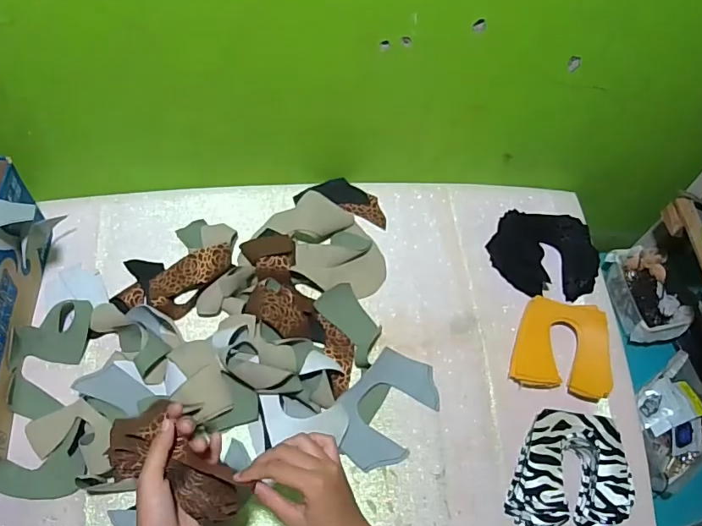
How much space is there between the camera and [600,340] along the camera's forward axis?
26.61 inches

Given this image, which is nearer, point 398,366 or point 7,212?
point 7,212

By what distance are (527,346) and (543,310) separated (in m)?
0.061

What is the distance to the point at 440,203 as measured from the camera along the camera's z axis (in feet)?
2.578

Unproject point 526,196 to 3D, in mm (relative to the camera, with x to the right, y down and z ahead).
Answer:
(285, -112, 811)

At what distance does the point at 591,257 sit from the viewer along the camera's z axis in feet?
2.387

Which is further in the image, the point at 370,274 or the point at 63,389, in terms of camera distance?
the point at 370,274

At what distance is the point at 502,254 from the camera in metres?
0.751

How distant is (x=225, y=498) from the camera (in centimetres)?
39.6

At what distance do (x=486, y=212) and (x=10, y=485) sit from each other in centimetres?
77.6

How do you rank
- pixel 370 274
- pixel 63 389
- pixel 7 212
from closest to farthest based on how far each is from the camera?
pixel 7 212 → pixel 63 389 → pixel 370 274

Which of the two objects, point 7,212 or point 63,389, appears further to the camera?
point 63,389

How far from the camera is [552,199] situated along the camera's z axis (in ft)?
2.652

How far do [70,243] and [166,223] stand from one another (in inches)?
5.78

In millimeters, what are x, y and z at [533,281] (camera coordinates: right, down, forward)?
(265, 21, 727)

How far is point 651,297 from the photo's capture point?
84.4cm

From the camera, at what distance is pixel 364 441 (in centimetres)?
60.1

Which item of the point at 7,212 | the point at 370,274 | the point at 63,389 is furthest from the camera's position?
the point at 370,274

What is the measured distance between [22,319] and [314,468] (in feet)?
1.502

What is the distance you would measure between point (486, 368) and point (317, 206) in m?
0.323

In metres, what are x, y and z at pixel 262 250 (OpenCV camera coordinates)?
(-0.111, -0.017, 0.658)

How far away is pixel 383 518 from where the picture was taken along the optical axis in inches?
21.97

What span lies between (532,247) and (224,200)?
454 mm
